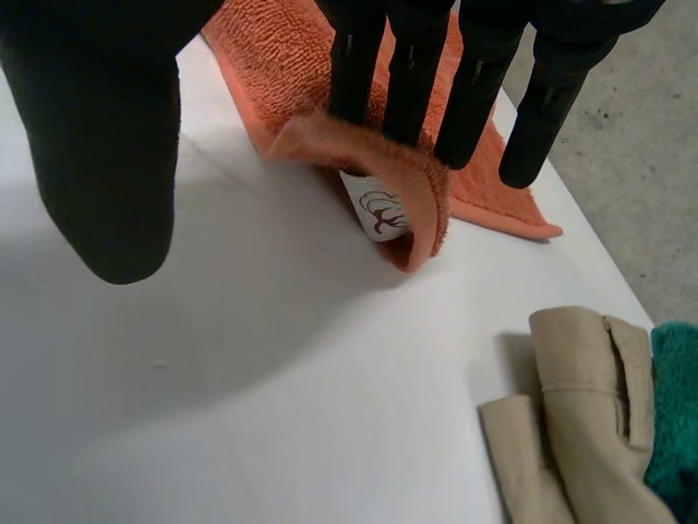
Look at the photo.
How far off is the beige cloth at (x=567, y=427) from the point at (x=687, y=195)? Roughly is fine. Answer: 0.43m.
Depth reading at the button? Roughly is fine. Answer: There isn't a button in this view.
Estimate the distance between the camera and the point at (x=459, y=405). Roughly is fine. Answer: 0.19m.
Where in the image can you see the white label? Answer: (x=376, y=213)
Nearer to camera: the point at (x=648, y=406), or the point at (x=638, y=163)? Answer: The point at (x=648, y=406).
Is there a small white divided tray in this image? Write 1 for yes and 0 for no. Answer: 0
